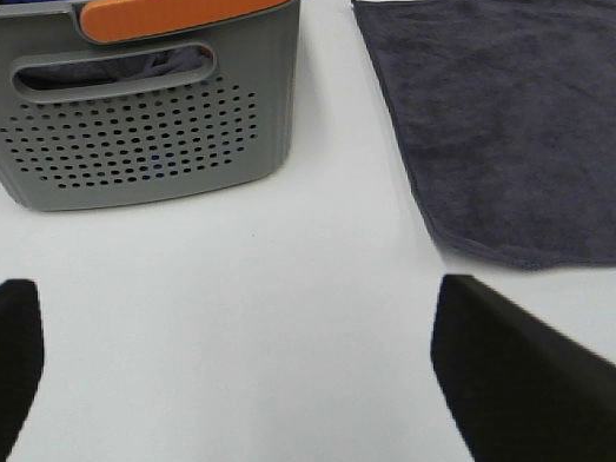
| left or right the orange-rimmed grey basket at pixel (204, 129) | left |
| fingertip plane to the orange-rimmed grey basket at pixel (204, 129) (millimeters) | 281 |
